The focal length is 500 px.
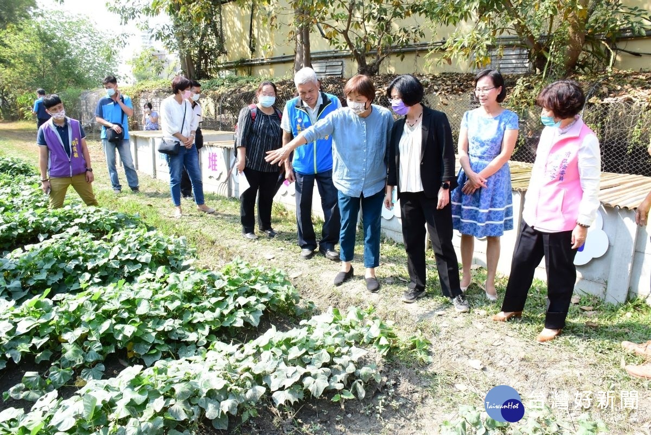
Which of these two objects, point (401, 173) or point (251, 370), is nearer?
point (251, 370)

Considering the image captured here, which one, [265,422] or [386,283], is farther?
[386,283]

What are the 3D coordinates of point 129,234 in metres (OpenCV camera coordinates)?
(-1.91, 0.16, 4.83)

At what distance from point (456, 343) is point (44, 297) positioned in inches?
112

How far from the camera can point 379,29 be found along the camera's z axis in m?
9.77

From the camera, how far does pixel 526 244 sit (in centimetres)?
332

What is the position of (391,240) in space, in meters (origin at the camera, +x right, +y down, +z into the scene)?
(0.73, 0.25, 5.47)

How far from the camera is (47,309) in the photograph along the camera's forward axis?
3.30 m

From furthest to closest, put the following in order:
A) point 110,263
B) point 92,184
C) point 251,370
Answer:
point 92,184, point 110,263, point 251,370

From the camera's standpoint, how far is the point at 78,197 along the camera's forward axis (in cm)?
790

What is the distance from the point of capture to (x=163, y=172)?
9414mm

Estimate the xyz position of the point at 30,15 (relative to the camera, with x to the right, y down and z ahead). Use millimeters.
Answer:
(-16888, -11574, 28438)

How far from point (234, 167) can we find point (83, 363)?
456cm

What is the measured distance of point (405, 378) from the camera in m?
3.03

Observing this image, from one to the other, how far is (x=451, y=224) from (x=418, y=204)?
29 cm

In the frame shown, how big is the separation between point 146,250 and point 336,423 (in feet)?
8.55

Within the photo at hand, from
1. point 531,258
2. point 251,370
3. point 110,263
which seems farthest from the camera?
point 110,263

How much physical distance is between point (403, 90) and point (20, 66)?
28.0 metres

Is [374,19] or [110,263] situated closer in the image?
[110,263]

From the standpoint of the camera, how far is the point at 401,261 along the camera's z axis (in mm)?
4898

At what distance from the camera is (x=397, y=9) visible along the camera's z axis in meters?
9.95

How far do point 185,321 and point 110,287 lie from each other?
679mm

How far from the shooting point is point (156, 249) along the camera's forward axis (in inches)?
179
